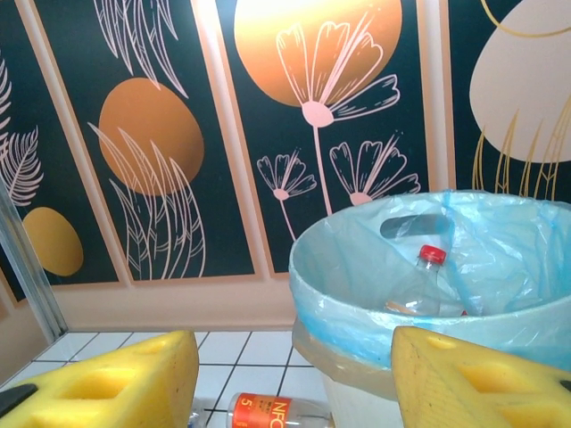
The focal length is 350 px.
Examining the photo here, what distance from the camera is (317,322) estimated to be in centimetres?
26.8

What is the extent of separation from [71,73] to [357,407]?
2.478 ft

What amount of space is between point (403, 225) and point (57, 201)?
75.8cm

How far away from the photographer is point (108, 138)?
2.329 ft

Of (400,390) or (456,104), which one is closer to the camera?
(400,390)

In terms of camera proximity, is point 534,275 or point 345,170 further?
point 345,170

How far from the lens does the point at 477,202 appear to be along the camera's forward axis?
402 mm

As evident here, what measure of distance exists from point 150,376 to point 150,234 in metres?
0.751

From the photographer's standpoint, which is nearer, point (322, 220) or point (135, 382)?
point (135, 382)

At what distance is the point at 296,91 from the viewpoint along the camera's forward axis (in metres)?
0.595

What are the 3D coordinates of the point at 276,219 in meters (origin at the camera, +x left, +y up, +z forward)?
(0.018, -0.004, 0.685)

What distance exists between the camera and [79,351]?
78.9cm

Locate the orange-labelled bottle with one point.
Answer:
[277,413]

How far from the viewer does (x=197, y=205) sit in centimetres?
71.6

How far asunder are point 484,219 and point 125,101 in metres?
0.643

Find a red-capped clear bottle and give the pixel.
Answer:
(424, 281)

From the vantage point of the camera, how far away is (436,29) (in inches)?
20.40

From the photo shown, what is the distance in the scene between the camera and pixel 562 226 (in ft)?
1.040

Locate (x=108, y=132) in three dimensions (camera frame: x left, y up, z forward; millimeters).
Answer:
(356, 172, 705)
